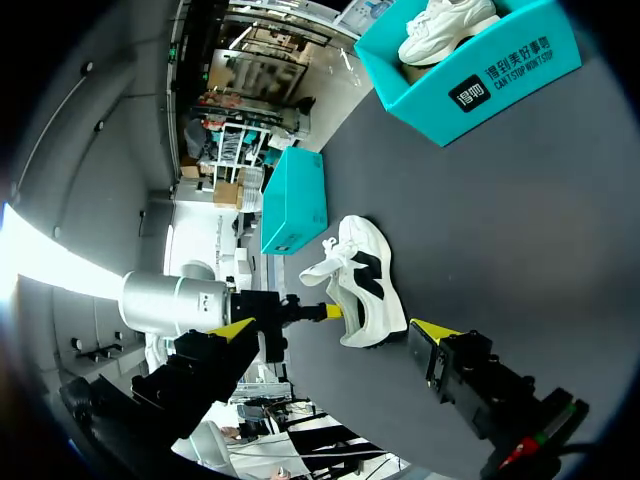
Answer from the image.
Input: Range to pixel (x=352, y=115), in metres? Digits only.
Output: 0.567
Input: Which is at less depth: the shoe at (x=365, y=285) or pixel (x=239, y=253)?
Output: shoe at (x=365, y=285)
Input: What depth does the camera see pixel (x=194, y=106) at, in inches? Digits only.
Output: 83.3
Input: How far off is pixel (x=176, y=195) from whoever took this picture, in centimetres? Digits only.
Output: 401.3
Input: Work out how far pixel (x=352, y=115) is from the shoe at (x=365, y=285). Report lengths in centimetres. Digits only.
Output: 51.9
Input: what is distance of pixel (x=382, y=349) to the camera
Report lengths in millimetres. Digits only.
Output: 412
